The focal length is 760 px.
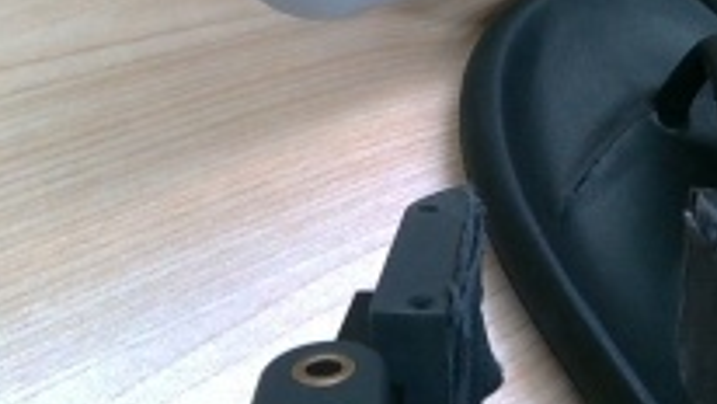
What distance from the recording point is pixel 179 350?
0.188m

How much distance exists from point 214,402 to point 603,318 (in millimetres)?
94

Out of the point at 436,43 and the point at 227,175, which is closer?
the point at 227,175

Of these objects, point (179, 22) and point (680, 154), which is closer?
point (680, 154)

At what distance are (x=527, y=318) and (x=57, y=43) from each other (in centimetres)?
14.8

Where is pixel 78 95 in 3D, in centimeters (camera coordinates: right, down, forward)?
(-7.2, -2.8, 22.0)

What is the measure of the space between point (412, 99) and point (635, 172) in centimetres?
7.0

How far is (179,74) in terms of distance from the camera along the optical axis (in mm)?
226

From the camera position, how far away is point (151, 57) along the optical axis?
0.228 metres

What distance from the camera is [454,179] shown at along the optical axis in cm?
21.8

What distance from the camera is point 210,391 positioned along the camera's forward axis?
18.4 centimetres

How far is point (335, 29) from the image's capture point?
0.784 feet

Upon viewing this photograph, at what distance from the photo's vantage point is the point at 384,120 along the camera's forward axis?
0.738ft

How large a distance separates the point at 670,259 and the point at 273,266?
0.341 ft

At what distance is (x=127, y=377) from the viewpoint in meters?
0.184

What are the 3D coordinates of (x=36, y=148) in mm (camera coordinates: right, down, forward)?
(-79, -13, 211)

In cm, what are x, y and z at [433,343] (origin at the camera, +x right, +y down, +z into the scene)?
(0.7, 1.3, 7.2)

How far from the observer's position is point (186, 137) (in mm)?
216

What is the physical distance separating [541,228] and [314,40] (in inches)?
3.67

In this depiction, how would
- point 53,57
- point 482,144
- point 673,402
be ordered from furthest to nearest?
point 53,57 → point 482,144 → point 673,402

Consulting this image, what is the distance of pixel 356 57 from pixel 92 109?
73 millimetres

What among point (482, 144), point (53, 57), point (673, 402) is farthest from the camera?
point (53, 57)

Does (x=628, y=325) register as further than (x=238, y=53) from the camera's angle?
No
